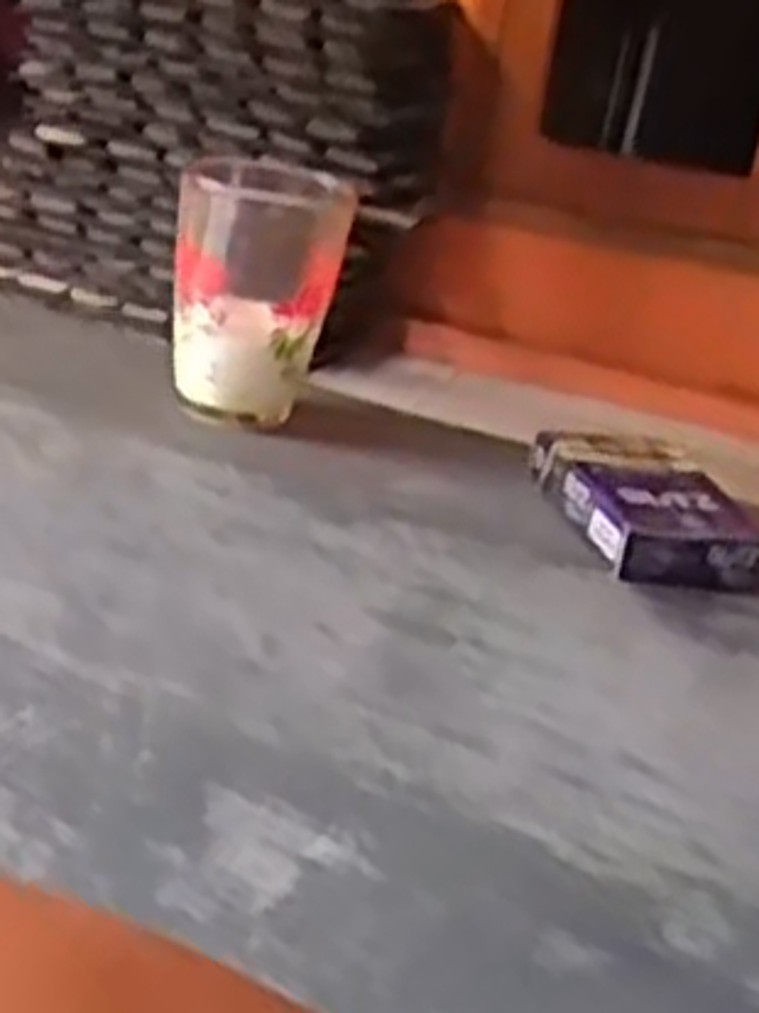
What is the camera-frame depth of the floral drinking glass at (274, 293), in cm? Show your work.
Edges: (263, 160), (263, 429)
Physical span across the line of sight ≈ 10.8 cm
Apparent span = 429 - 160 = 269 px
Focal length ≈ 1720 px
Distance from the camera = focal length · physical span / apparent span = 1720 · 10.8 / 269 = 69.1 cm
